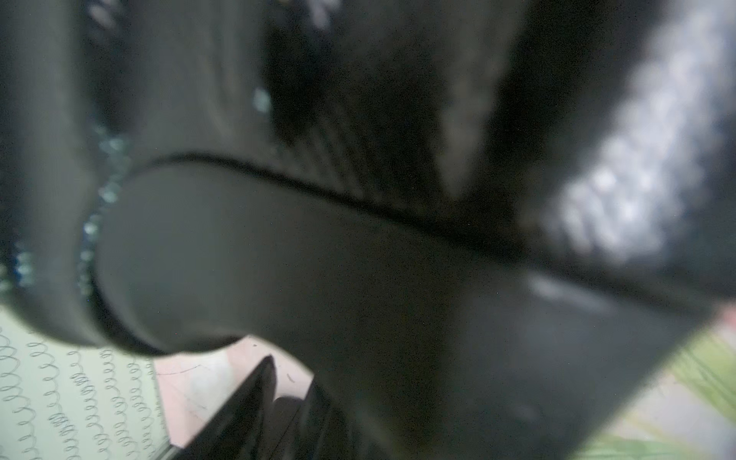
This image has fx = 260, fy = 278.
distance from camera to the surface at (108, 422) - 15.0 inches
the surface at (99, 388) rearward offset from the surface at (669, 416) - 6.1 inches
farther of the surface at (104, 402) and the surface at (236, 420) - The surface at (104, 402)
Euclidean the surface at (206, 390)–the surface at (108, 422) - 5.7 inches
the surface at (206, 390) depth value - 15.5 inches
